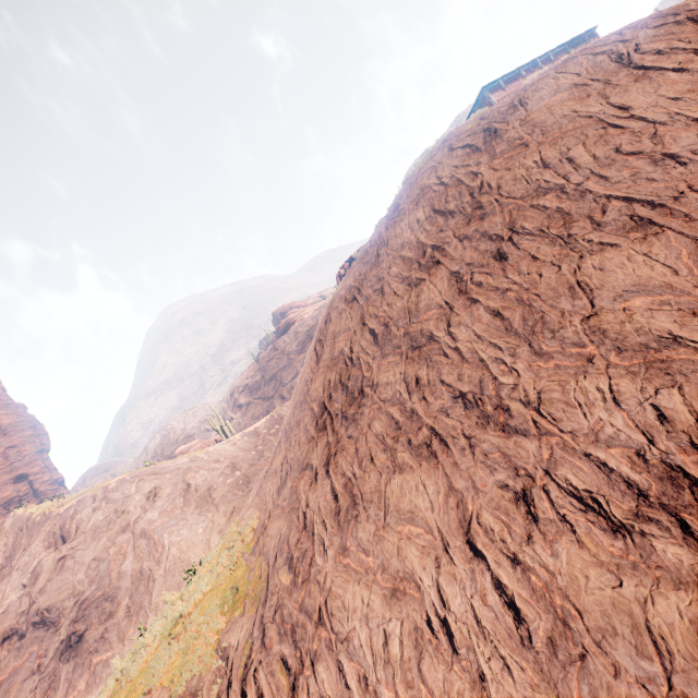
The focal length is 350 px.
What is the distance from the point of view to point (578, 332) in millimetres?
4719

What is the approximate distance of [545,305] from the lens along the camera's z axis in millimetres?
5195

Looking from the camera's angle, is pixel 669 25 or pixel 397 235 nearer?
pixel 669 25

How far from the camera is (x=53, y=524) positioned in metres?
22.0

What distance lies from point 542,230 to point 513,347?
82.0 inches

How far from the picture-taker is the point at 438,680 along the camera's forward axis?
3934 millimetres

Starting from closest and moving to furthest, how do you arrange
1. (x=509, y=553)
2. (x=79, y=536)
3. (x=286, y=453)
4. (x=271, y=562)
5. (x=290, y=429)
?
(x=509, y=553) → (x=271, y=562) → (x=286, y=453) → (x=290, y=429) → (x=79, y=536)

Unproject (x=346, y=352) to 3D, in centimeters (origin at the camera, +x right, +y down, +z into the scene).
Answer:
(-7, 10, 916)

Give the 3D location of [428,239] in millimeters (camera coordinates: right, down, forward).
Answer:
(1808, -2506, 7980)

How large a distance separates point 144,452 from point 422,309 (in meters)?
72.9

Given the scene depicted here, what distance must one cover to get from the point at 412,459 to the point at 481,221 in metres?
4.69

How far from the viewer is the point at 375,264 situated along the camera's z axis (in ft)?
31.6

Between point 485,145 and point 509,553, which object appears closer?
point 509,553

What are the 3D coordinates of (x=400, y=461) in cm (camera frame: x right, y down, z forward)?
(87, 190, 588)

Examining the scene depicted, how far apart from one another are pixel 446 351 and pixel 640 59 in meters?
5.66

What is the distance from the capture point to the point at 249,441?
3183 cm

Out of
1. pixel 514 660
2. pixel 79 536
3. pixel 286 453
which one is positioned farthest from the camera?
pixel 79 536

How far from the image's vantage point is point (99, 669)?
50.4 ft

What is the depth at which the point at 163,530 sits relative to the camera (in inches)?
825

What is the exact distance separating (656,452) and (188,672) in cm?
792

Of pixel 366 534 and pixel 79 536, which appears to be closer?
pixel 366 534

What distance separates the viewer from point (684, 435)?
3533mm

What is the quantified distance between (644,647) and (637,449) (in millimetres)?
1741
